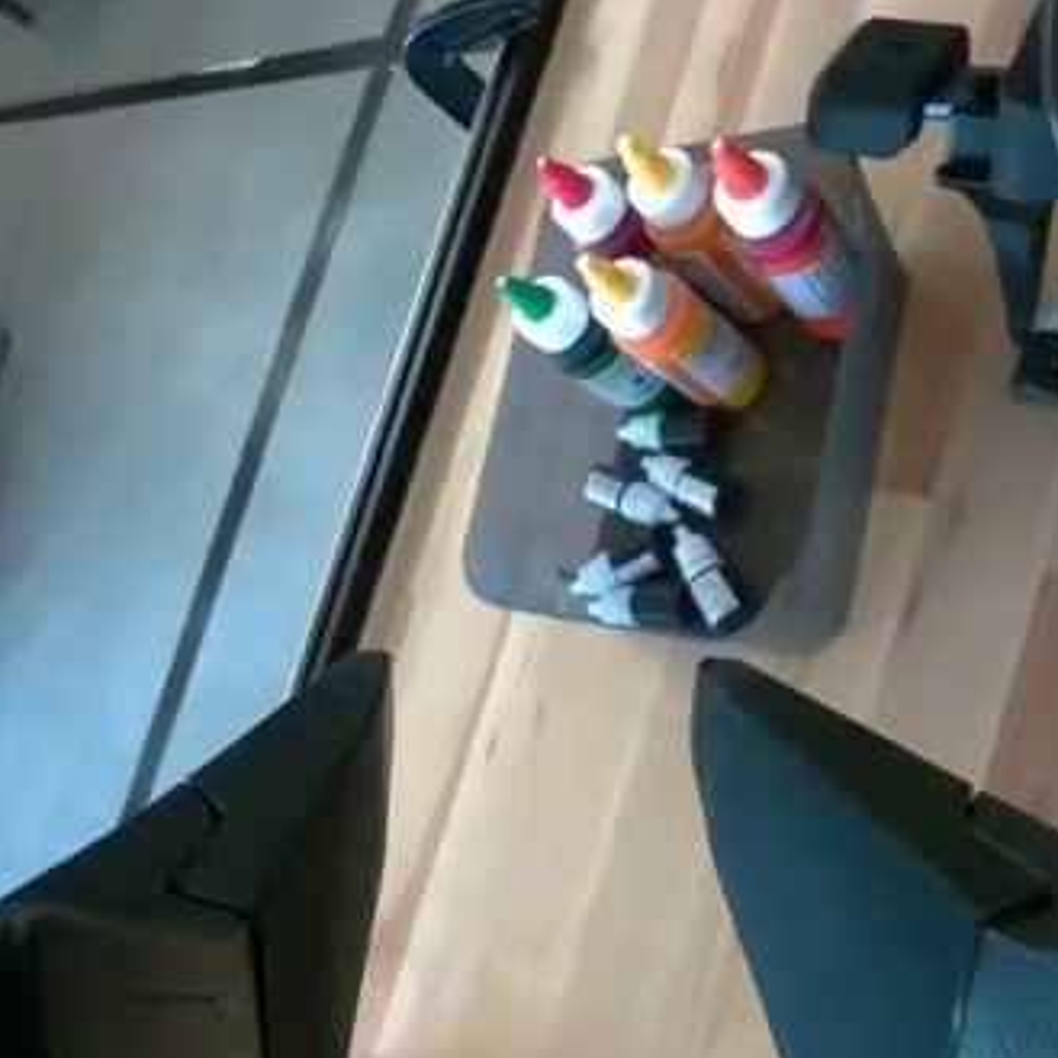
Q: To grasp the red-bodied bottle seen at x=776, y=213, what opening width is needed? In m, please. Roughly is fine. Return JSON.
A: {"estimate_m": 0.03}
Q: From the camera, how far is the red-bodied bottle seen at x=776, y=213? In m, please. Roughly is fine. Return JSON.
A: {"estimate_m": 0.37}
